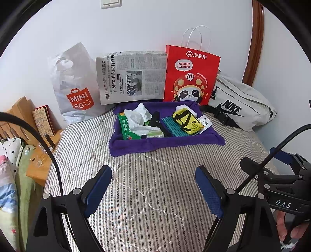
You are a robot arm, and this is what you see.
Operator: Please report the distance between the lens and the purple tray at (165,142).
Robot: 0.358 metres.
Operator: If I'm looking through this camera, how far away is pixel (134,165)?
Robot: 0.327 metres.
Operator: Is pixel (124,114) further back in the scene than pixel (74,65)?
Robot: Yes.
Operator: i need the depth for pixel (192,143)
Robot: 0.382 metres.
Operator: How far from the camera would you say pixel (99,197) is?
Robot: 0.081 metres.
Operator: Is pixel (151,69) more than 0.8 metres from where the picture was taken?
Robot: No.
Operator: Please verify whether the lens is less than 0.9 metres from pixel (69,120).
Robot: Yes.
